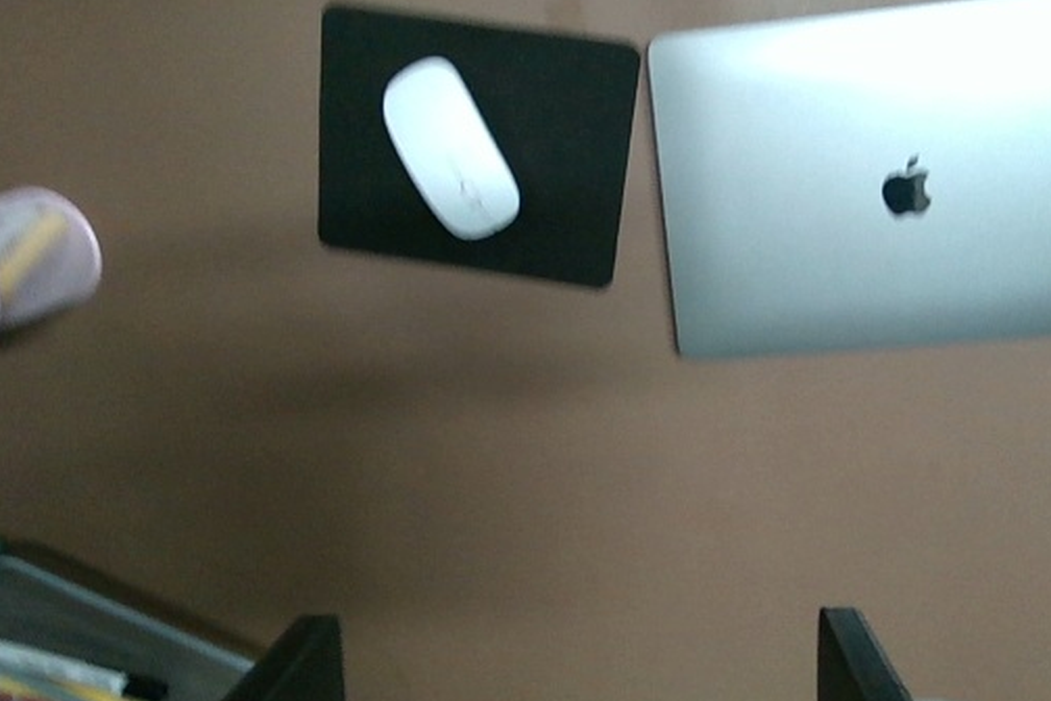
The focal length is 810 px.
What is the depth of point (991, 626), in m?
0.596
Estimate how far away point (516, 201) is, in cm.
52.2
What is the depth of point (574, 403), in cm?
57.5
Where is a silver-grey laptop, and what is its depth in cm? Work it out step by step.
Position in the image: (918, 174)
Edge pixels: (906, 8), (940, 342)
Apparent size = √((940 − 906)² + (342 − 8)²) = 336 px
Physical size ≈ 20.9 cm
Depth = focal length × physical size ÷ apparent size = 810 × 20.9 ÷ 336 = 50.4 cm
